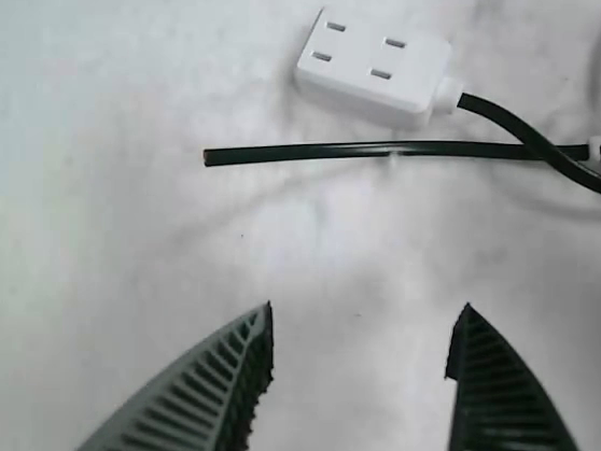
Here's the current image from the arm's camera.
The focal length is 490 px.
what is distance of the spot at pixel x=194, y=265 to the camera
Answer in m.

The spot at pixel x=194, y=265 has a depth from the camera of 0.175 meters.

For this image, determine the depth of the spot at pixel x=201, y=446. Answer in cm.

Measured from the camera, the spot at pixel x=201, y=446 is 8.2 centimeters away.

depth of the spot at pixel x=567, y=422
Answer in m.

The camera is separated from the spot at pixel x=567, y=422 by 0.138 meters.

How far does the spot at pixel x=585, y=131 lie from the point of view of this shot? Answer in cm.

The estimated depth of the spot at pixel x=585, y=131 from the camera is 15.7 centimeters.

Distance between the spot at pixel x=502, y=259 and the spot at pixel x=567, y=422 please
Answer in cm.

The segment joining the spot at pixel x=502, y=259 and the spot at pixel x=567, y=422 has a length of 4.9 centimeters.

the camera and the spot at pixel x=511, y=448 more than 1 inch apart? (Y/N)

Y

